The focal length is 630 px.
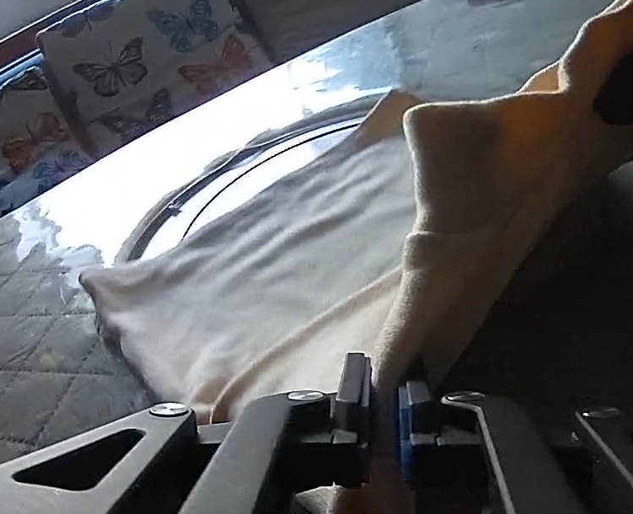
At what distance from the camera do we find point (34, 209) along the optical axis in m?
0.606

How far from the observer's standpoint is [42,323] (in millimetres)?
399

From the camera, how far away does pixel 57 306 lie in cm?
41.2

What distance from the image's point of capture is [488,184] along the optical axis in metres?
0.169

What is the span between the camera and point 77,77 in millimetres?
1716

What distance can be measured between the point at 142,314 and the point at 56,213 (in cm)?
28.1

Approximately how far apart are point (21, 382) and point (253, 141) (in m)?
0.284

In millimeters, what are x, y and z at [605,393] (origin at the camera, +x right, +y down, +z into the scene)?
(103, 51, 206)

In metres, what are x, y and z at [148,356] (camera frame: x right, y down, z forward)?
(-0.086, 0.051, 0.309)

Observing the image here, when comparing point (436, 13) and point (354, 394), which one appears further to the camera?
point (436, 13)

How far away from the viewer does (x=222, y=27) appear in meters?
1.823

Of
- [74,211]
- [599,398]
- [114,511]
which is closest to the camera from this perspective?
[114,511]

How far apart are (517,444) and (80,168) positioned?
171.0 centimetres

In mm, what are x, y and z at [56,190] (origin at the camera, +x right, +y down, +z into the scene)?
(-280, -67, 629)

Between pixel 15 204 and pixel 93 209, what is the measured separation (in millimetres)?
1184

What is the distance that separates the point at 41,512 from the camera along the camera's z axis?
6.8cm

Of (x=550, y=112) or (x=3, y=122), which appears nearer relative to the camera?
(x=550, y=112)

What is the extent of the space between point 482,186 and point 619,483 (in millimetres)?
110

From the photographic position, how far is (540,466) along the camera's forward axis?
78mm

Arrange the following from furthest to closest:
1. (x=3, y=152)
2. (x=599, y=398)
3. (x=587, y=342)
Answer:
1. (x=3, y=152)
2. (x=587, y=342)
3. (x=599, y=398)

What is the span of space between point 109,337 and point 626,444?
1.053ft

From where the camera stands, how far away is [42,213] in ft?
1.909

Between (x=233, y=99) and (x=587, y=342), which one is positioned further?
(x=233, y=99)
